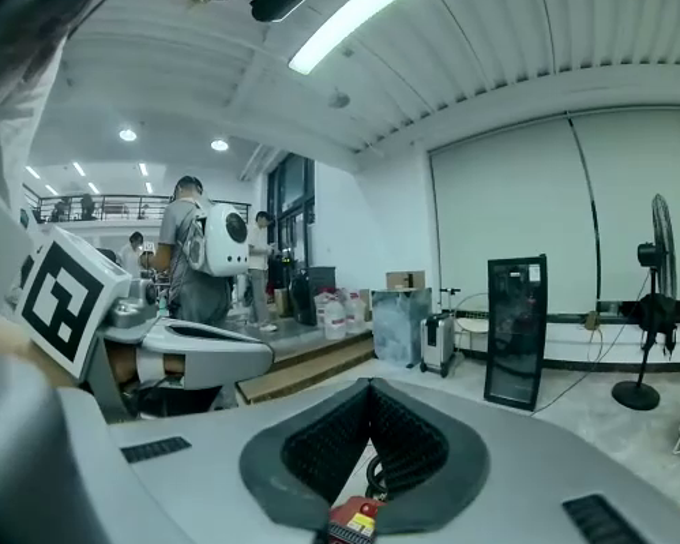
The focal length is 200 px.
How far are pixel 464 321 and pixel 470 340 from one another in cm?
31.4

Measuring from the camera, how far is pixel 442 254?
2.435m

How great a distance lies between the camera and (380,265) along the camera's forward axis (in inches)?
117.96

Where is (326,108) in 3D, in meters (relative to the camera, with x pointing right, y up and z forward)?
(-0.224, 2.006, 2.170)

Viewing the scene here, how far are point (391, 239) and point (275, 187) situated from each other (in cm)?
580.3

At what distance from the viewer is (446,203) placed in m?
2.366

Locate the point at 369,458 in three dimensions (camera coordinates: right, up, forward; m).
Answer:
(0.133, -1.045, 0.891)

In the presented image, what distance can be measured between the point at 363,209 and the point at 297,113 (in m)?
1.671

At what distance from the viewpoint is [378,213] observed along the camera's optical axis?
3.004 m

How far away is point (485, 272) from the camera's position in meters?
2.018

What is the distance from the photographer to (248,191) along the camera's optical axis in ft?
26.445

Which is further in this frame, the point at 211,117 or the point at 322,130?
the point at 322,130

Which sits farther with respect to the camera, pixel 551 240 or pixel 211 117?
pixel 211 117

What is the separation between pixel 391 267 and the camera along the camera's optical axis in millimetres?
2839

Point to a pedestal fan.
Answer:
(653, 296)

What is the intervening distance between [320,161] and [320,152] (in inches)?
8.47

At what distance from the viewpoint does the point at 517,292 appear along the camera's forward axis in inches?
40.49
